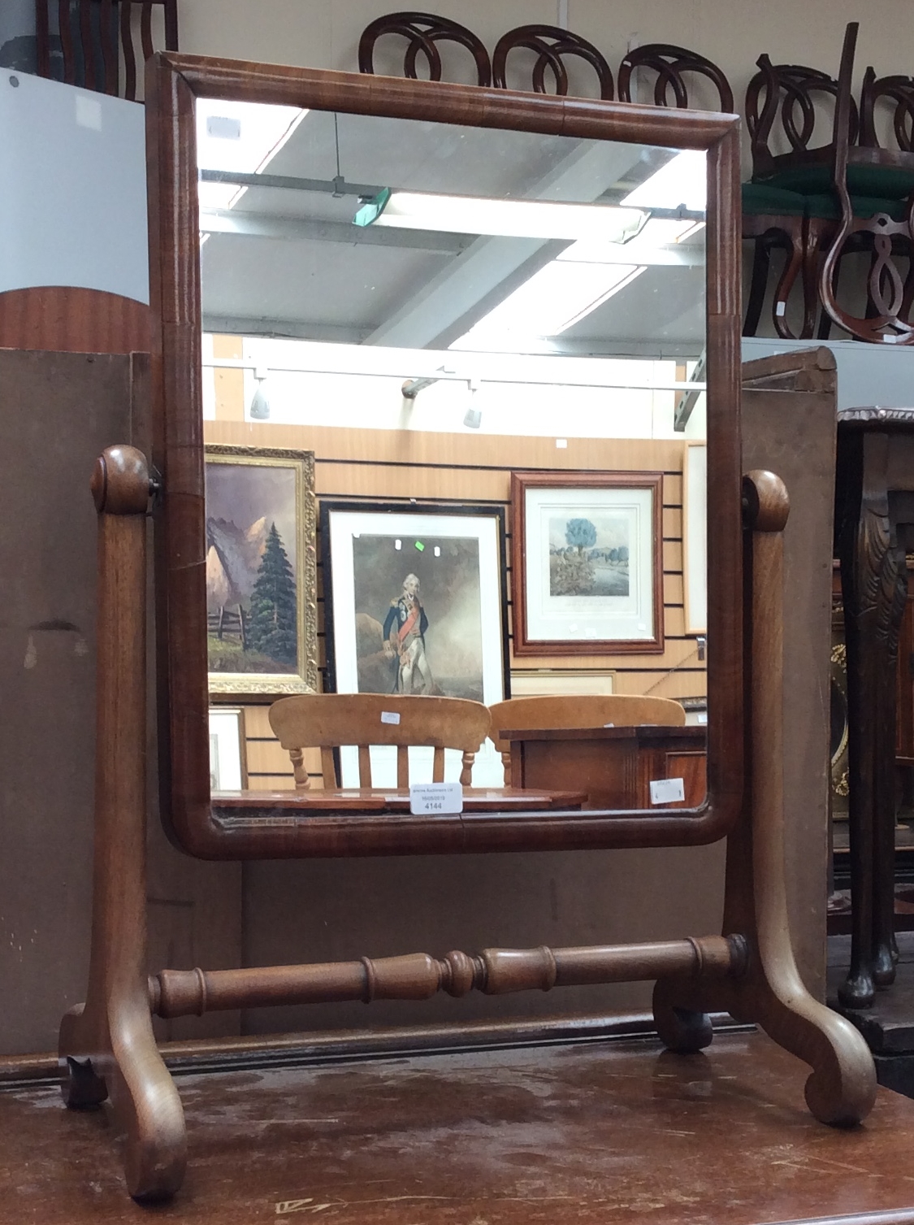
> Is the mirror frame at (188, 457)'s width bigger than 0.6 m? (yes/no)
No
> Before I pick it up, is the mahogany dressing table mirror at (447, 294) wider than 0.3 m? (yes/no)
Yes
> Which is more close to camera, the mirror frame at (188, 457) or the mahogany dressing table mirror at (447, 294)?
The mirror frame
